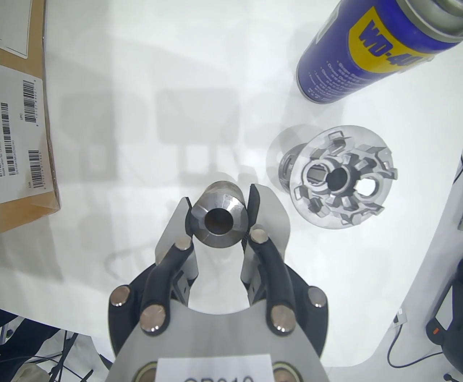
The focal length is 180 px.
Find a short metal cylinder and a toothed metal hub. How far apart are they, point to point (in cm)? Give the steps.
Short metal cylinder: at (219, 222), depth ≈ 10.3 cm
Toothed metal hub: at (343, 180), depth ≈ 10.1 cm
Difference across the image ≈ 7.8 cm
Depth difference = 10.3 − 10.1 = 0.2 cm
Distance = √(difference across the image² + depth difference²) = √(7.8² + 0.2²) = 7.8 cm
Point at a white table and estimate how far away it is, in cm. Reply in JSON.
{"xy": [144, 90], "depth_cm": 14.0}
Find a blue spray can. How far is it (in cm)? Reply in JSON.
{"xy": [361, 47], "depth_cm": 6.7}
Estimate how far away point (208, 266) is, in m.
0.181
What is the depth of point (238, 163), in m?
0.152
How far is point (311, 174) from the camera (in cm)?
9.9
